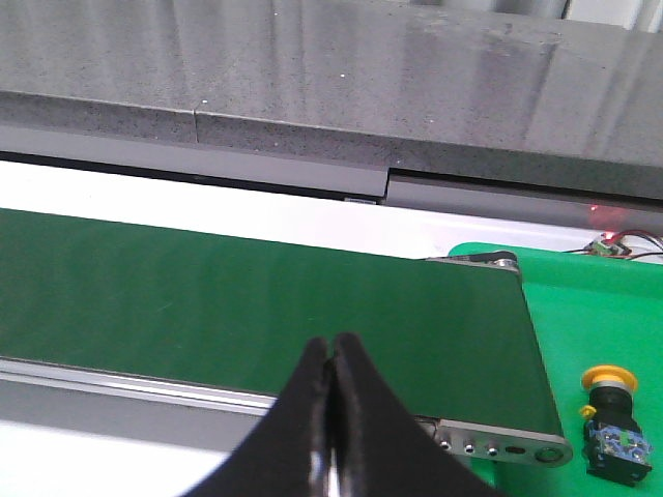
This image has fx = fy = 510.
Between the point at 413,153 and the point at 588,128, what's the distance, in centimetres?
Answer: 21.9
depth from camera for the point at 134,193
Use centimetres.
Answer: 59.0
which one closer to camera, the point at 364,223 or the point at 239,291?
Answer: point at 239,291
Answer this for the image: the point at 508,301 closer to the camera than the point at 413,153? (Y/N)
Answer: Y
